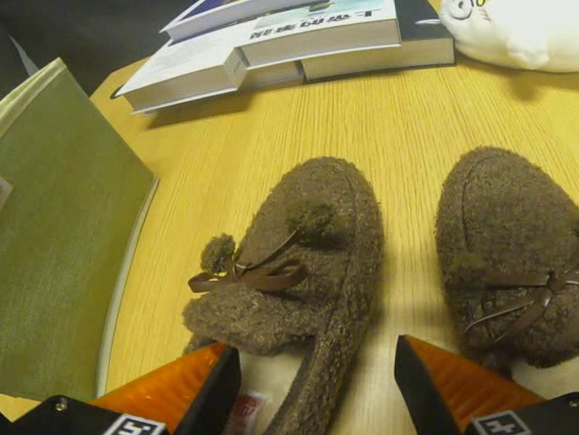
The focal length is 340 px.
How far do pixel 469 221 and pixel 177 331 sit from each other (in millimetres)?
206

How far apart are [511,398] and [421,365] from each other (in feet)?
0.13

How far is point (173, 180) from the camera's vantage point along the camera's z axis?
32.9 cm

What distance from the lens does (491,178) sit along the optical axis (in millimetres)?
143

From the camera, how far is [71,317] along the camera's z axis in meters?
0.21

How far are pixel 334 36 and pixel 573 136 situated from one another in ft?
0.76

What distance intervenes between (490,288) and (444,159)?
148 millimetres

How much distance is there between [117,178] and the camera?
0.916ft

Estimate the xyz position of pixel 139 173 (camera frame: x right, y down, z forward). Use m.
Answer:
(-0.146, -0.048, 0.310)

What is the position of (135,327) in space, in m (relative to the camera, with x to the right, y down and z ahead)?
(-0.124, 0.100, 0.241)

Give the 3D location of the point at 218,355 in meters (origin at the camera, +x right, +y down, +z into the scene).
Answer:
(-0.029, 0.062, 0.124)

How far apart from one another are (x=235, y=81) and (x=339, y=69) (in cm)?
10.6

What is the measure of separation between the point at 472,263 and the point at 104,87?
0.78 metres

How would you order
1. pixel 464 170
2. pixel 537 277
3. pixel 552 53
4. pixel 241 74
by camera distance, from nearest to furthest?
pixel 537 277 < pixel 464 170 < pixel 552 53 < pixel 241 74

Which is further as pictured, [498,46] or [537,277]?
[498,46]

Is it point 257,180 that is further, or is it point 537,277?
point 257,180

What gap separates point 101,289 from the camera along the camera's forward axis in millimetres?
244

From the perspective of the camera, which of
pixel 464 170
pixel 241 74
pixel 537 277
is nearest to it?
pixel 537 277

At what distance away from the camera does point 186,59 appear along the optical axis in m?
0.34

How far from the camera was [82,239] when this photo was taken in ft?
0.77

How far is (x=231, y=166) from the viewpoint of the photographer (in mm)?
308

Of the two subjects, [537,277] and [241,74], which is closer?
[537,277]

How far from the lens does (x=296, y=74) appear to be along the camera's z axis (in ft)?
1.08
